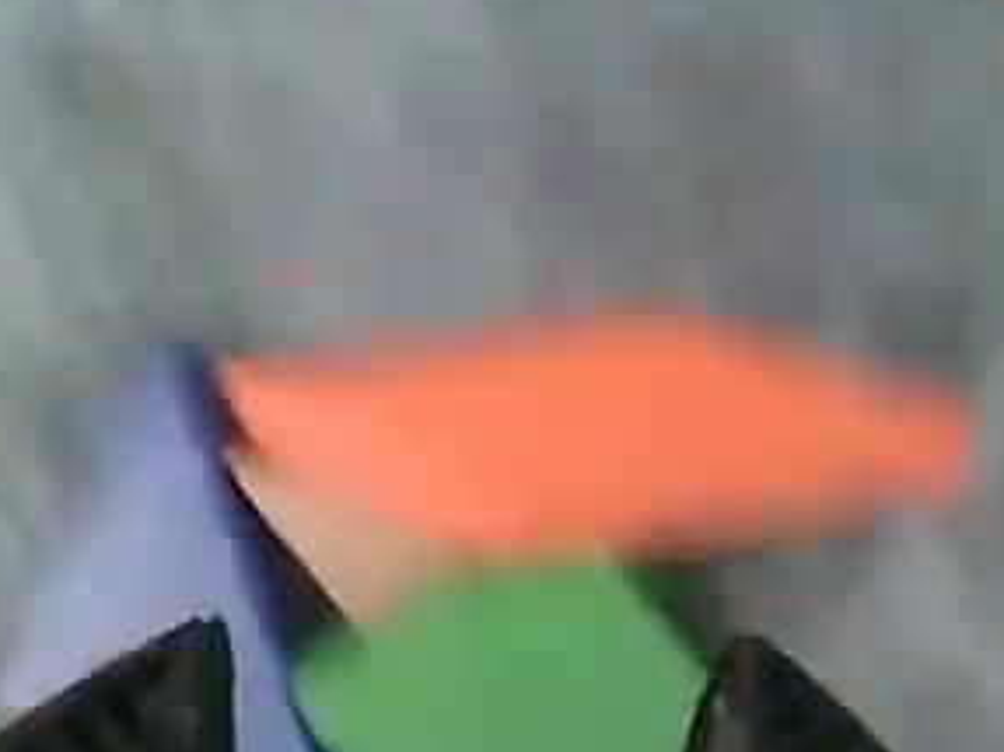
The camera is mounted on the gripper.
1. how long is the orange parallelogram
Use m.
around 0.072 metres
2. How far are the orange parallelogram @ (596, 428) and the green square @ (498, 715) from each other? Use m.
roughly 0.032 metres
